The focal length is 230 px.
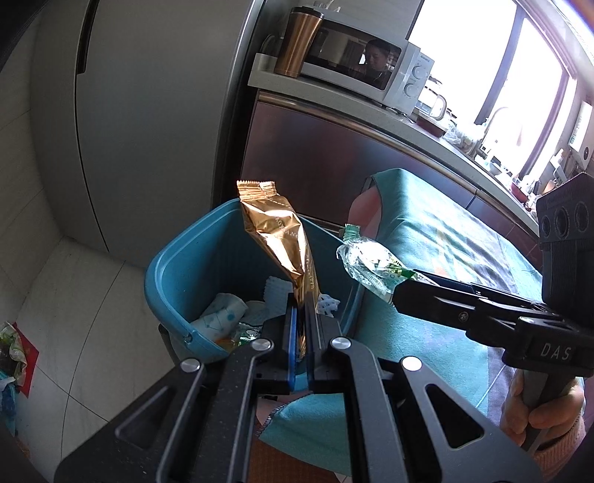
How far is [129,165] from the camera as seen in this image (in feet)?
1.557

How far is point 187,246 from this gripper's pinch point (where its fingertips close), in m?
0.152

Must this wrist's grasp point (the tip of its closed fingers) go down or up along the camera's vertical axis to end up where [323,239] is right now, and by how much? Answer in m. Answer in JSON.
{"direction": "up", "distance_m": 0.037}

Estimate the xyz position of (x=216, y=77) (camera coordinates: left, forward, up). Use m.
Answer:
(0.163, 0.347, 0.323)

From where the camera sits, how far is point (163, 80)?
1.096 ft

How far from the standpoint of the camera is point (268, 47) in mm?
430

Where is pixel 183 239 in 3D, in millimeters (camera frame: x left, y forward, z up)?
(118, 215, 2)

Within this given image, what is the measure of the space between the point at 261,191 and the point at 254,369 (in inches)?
4.41

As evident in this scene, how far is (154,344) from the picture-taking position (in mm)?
639

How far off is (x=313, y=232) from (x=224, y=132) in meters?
0.344

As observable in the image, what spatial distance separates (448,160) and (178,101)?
702mm

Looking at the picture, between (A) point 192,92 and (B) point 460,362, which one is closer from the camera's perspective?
(B) point 460,362

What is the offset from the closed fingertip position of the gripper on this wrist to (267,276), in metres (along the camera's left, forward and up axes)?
(0.044, 0.199, -0.017)

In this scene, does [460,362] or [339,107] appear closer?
[460,362]

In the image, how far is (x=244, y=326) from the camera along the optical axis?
0.889ft

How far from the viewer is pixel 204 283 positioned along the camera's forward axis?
11.45 inches

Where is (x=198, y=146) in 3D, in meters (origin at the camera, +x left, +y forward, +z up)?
(0.227, 0.454, 0.214)

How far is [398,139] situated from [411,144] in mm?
39

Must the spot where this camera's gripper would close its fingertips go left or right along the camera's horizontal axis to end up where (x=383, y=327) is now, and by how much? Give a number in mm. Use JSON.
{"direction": "right", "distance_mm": 66}

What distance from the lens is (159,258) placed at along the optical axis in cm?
18.3

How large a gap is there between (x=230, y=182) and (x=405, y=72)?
0.631 m

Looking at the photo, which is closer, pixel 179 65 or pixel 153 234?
pixel 179 65

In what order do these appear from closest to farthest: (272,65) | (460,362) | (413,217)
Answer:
(460,362) → (413,217) → (272,65)

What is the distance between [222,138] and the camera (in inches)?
18.09

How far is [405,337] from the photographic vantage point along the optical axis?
0.146 metres

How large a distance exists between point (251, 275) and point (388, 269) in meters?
0.248

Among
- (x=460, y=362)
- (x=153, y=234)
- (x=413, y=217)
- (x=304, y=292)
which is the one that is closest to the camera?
(x=304, y=292)
